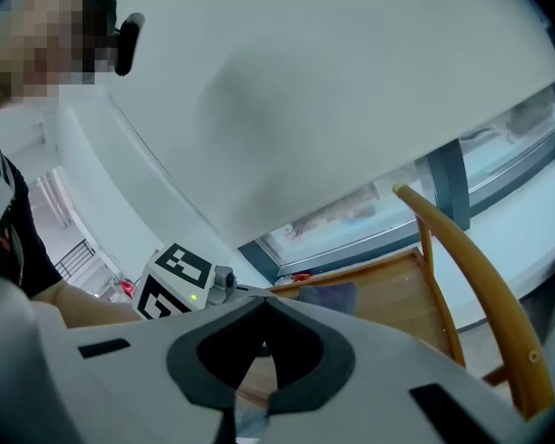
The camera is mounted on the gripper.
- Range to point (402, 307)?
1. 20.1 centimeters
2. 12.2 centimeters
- 1
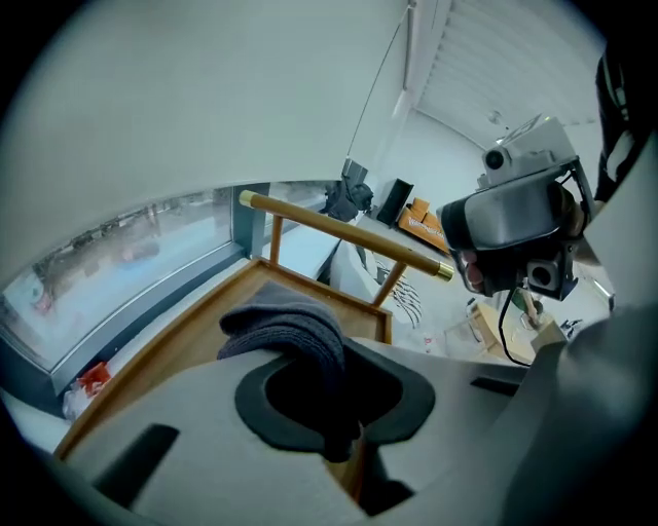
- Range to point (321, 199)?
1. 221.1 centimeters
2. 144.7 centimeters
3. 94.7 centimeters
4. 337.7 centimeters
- 2
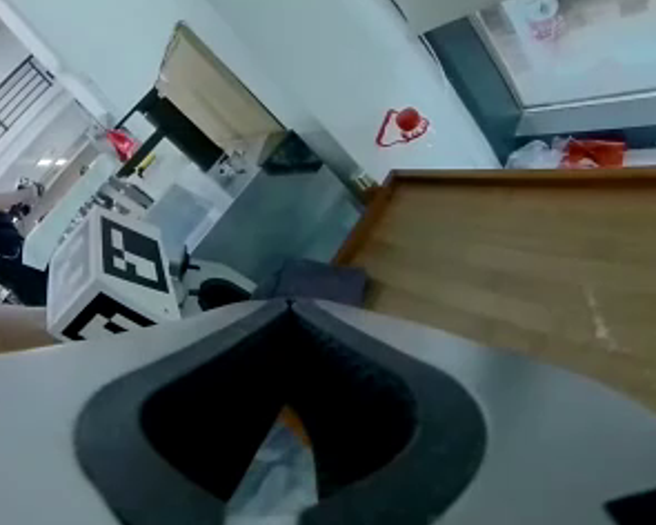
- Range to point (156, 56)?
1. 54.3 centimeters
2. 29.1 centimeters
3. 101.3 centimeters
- 1
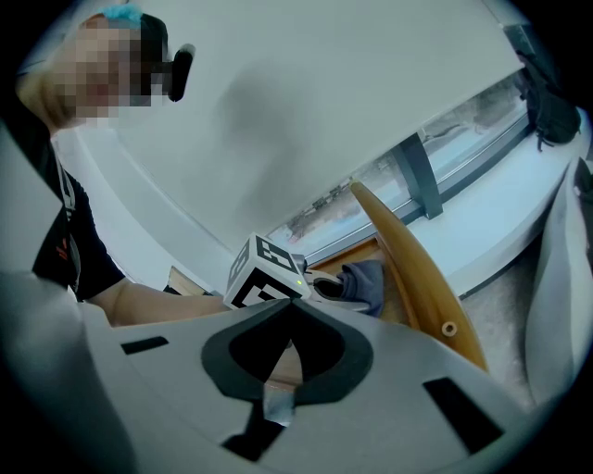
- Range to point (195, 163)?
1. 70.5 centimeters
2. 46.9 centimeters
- 2
